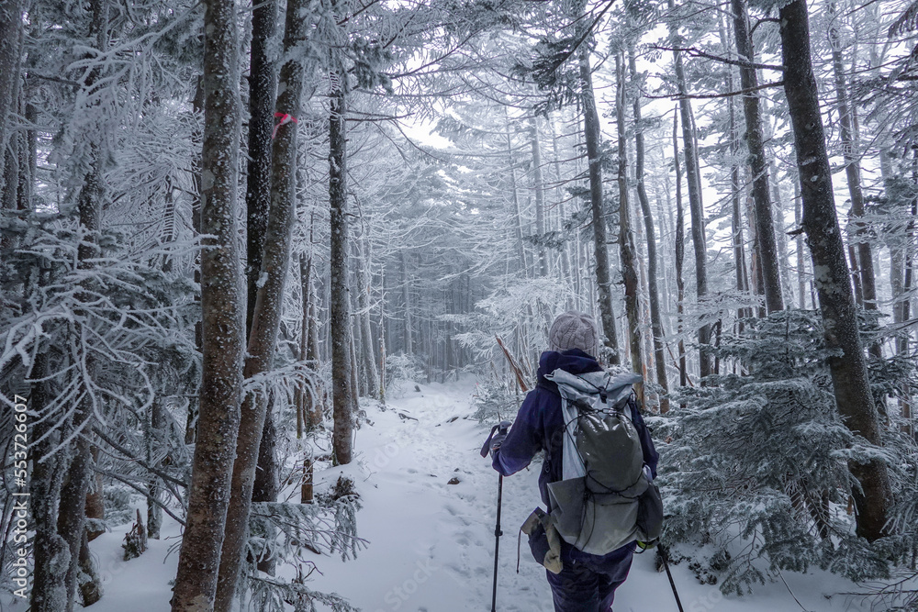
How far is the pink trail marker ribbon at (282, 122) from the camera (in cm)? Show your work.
Edge pixels: (274, 113), (274, 139)
Actual size ≈ 17.2 cm
Apparent size = 139 - 113 = 26 px
Focal length ≈ 420 px
Depth = focal length * actual size / apparent size = 420 * 17.2 / 26 = 277.8 cm
